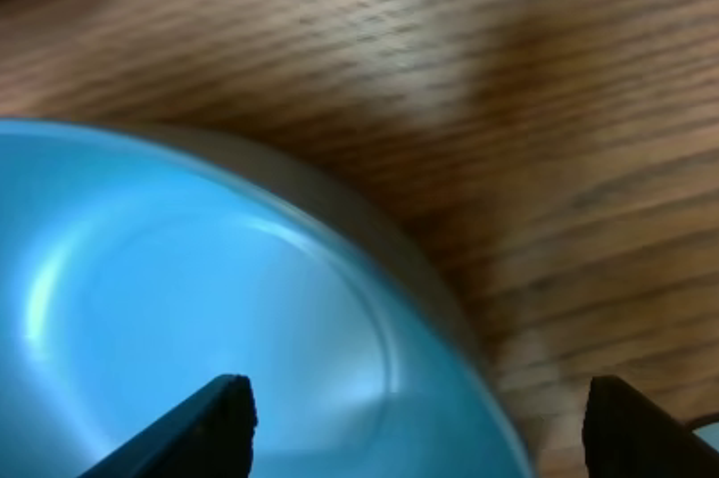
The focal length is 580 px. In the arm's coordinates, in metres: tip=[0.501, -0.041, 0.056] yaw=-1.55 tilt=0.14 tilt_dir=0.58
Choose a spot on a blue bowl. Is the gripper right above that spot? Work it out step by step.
Blue bowl: at (90, 264)
Spot straight below the gripper: (425, 269)
Gap right in the picture ≈ -0.091 m
Gap up in the picture ≈ -0.004 m
Picture right, in the arm's axes = (cos(yaw), sin(yaw)) = (cos(-1.55), sin(-1.55)) = (0.021, -1.000)
Picture up, in the arm's axes = (-sin(yaw), cos(yaw)) = (1.000, 0.021)
Move = gap right × picture right + gap up × picture up = -0.091 × (0.021, -1.000) + (-0.004) × (1.000, 0.021) = (-0.006, 0.091) m
Goal = tip + move = (0.501, -0.041) + (-0.006, 0.091) = (0.495, 0.050) m
Distance to move = √((-0.006)² + 0.091²) = 0.091 m
Lined up (within 0.02 m)? 0.091 ≥ 0.02, so no
